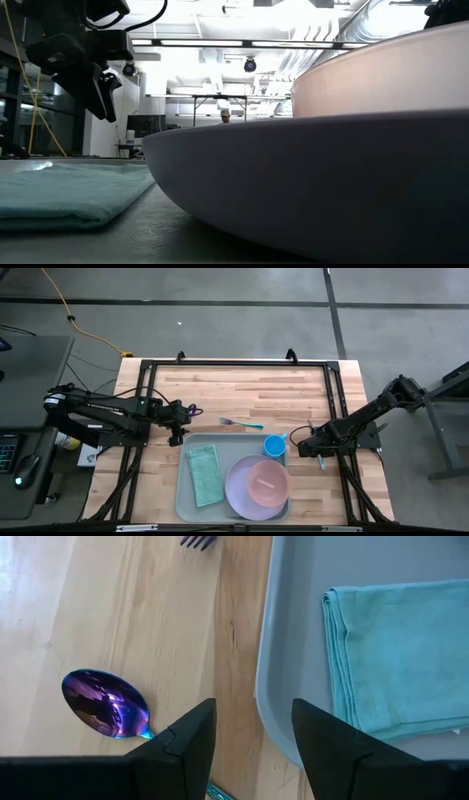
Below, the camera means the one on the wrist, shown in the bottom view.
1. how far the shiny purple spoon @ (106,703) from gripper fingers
11.8 centimeters
